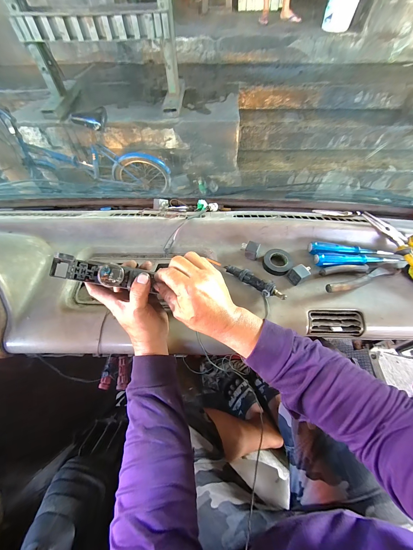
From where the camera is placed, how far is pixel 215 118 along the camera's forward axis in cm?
156.1

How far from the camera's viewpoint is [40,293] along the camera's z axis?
435 mm

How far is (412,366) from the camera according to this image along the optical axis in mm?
1494

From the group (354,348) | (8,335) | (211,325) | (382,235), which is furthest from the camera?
(354,348)

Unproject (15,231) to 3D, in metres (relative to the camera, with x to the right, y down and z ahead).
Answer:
(-0.420, -0.096, 0.489)

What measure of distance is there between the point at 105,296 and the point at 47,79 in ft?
6.68

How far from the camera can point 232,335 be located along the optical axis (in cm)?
31.7

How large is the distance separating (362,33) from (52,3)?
231.1 centimetres

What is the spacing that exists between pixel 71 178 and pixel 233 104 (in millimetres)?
1518

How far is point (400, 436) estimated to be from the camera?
0.24 metres

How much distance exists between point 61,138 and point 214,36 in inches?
58.44

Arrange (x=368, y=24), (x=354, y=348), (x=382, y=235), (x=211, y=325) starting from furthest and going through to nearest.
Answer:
1. (x=368, y=24)
2. (x=354, y=348)
3. (x=382, y=235)
4. (x=211, y=325)

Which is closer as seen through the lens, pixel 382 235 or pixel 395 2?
pixel 382 235

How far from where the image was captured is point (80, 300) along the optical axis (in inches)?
17.64

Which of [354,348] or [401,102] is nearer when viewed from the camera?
[354,348]

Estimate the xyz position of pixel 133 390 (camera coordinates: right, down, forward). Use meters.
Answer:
(-0.104, 0.164, 0.316)

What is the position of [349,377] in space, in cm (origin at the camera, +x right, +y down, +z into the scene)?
(18.6, 13.4, 29.0)

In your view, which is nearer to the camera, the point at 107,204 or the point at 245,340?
the point at 245,340

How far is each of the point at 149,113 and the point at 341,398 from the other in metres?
1.98

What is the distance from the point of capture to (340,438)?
0.951 ft

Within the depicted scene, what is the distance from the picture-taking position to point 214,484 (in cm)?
41.0

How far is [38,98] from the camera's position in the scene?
175.1 cm

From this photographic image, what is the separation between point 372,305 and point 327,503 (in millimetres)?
353
